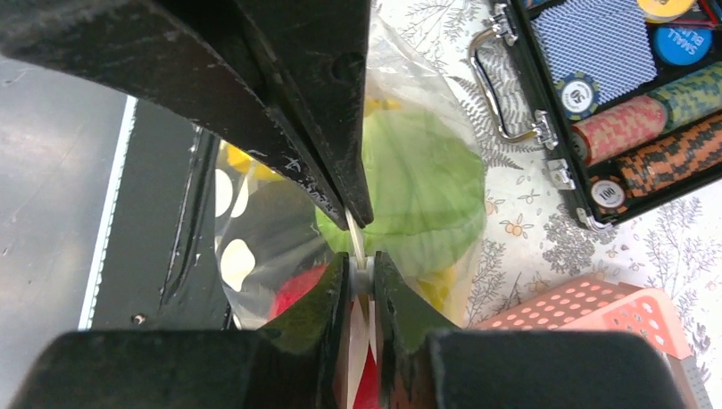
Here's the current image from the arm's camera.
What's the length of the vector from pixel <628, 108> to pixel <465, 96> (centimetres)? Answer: 13.5 centimetres
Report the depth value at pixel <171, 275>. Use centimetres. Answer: 35.4 centimetres
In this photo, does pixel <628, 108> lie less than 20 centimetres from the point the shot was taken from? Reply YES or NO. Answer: NO
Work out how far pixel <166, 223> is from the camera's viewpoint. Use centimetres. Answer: 35.1 centimetres
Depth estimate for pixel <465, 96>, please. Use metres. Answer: 0.354 metres
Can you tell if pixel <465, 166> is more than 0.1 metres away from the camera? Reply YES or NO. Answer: YES
